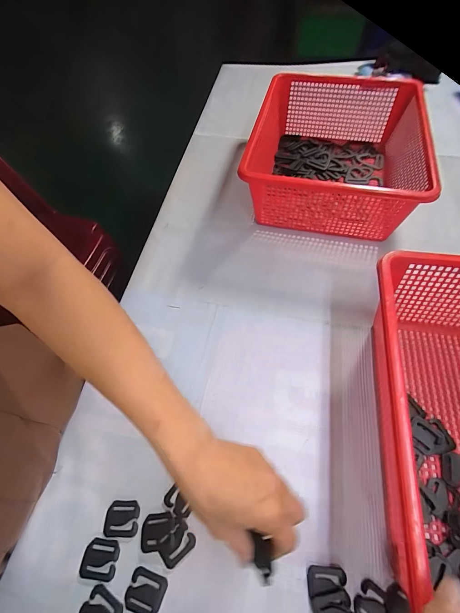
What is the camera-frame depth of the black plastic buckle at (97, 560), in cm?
33.0
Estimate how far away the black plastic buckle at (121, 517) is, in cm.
34.9
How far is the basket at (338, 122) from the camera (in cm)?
60.0
